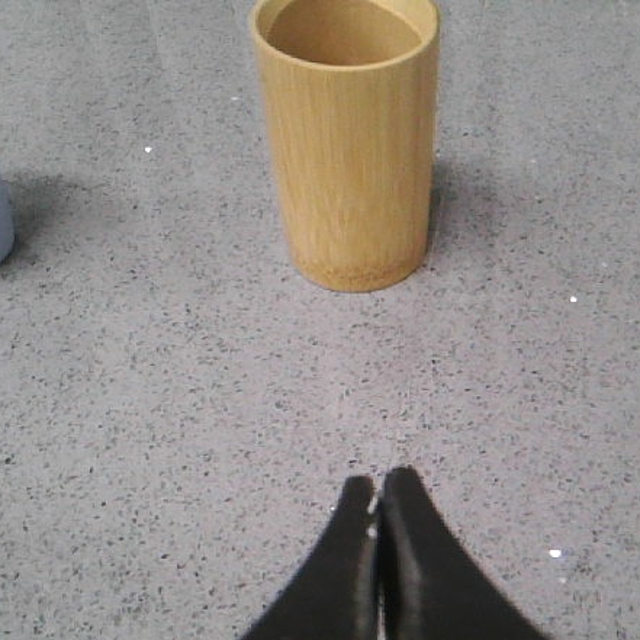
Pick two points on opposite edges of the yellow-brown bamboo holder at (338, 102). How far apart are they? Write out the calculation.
Physical size ≈ 7.5 cm
Edge pixels: (270, 145), (433, 145)
Size in the image = 433 − 270 = 163 px
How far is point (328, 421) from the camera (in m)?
0.326
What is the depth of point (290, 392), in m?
0.337
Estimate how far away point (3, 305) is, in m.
0.371
